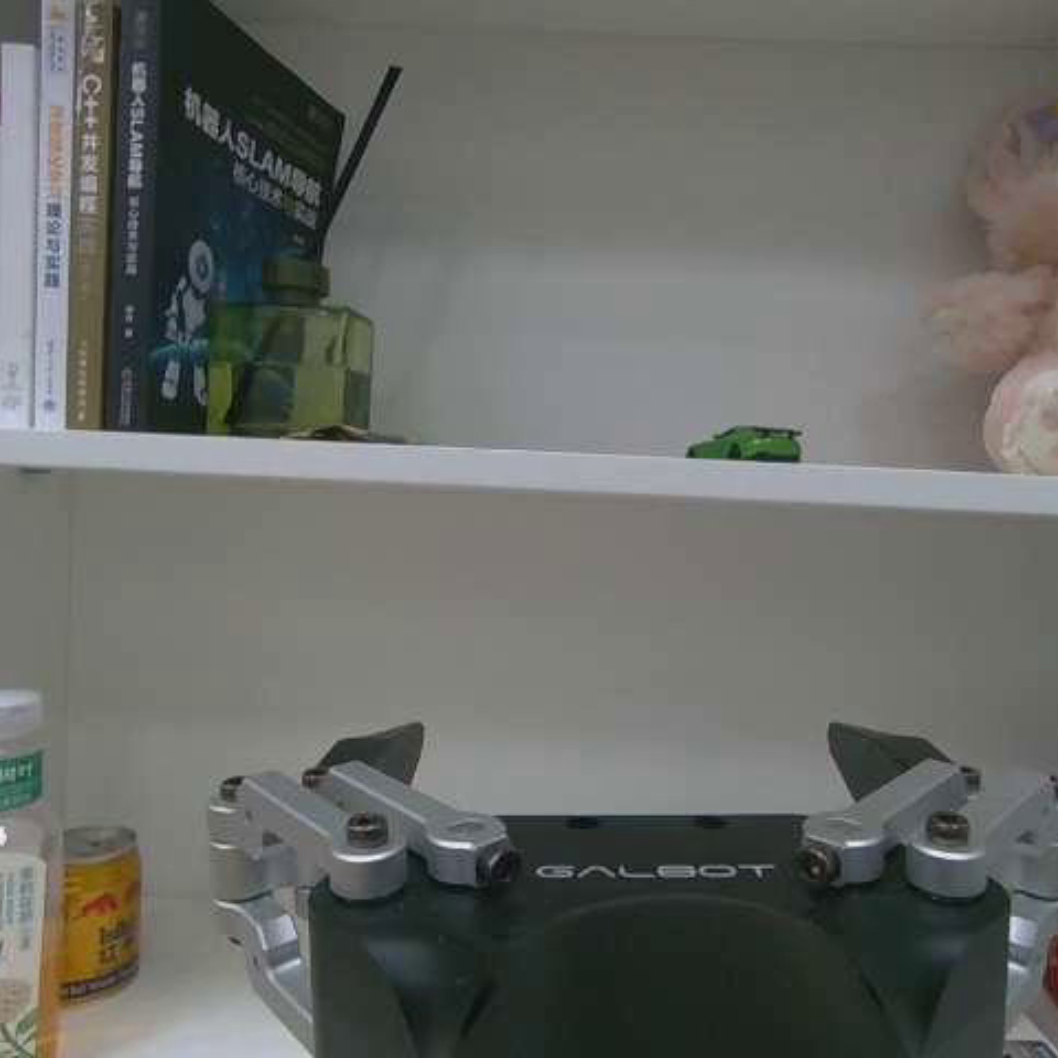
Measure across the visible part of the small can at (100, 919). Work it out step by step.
Real size ≈ 9.7 cm
Edges: (99, 993), (103, 828)
Apparent size = √((103 − 99)² + (993 − 828)²) = 165 px
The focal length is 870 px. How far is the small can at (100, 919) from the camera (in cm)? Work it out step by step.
Distance from the camera = focal length × real size ÷ apparent size = 870 × 9.7 ÷ 165 = 51.1 cm
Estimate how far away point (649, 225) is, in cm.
63.5
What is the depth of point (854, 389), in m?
0.63
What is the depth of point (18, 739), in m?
0.46
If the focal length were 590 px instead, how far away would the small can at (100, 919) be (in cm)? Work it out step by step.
Distance from the camera = focal length × real size ÷ apparent size = 590 × 9.7 ÷ 165 = 34.7 cm
